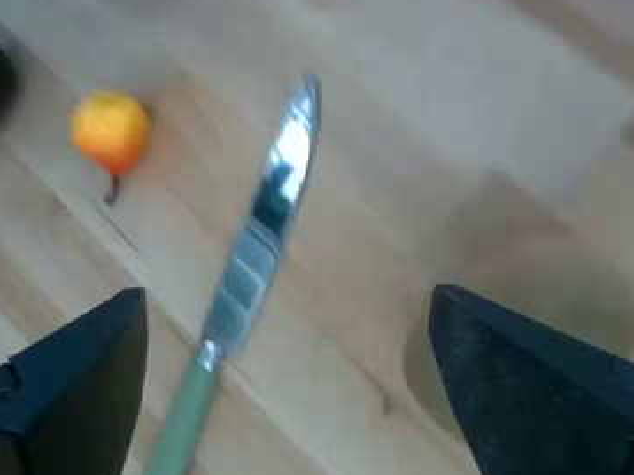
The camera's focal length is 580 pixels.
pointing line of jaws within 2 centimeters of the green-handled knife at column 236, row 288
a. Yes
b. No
b. No
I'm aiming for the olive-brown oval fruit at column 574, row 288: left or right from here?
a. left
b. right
b. right
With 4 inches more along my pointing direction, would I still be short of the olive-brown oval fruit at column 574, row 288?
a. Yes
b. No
b. No
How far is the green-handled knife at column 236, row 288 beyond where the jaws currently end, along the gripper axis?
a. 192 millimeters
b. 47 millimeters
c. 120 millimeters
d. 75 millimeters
c. 120 millimeters
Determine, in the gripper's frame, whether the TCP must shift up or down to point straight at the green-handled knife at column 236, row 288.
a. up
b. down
b. down
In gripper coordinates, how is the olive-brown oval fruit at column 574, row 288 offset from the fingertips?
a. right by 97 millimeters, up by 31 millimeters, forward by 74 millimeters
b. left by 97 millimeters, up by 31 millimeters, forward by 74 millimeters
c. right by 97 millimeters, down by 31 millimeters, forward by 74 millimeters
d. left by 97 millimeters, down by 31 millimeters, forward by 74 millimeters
c. right by 97 millimeters, down by 31 millimeters, forward by 74 millimeters
